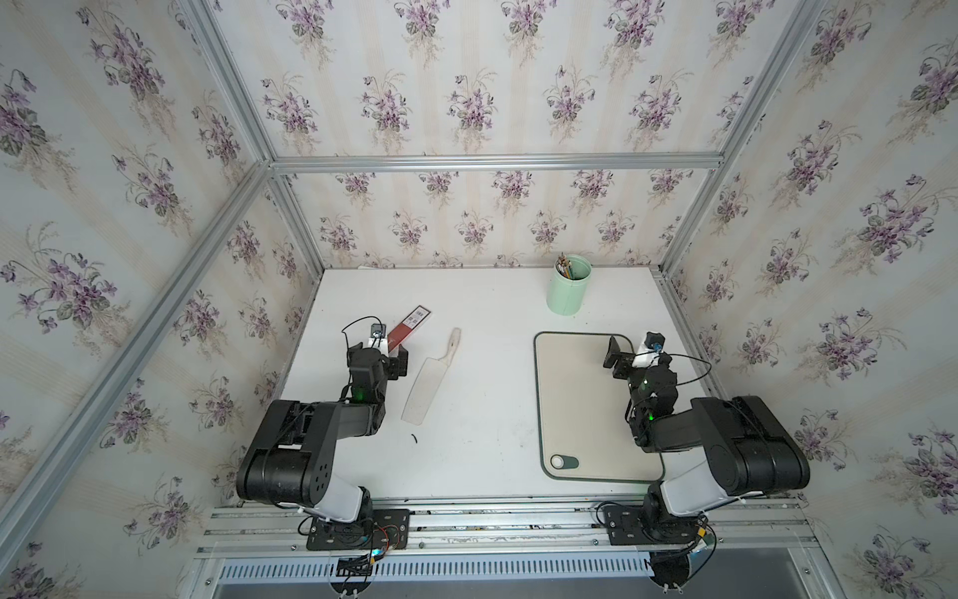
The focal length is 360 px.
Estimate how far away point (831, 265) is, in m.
0.731
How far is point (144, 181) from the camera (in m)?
0.630
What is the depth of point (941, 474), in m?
0.562
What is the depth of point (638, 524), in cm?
74.8
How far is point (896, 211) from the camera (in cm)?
62.2
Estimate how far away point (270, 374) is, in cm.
99.6
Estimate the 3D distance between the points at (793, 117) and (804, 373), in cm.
55.6
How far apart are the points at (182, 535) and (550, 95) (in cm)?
120.6
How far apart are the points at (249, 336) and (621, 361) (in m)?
0.899
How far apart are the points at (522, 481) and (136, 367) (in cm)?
73.5
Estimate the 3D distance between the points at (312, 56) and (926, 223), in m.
1.177
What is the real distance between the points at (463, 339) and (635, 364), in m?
0.459
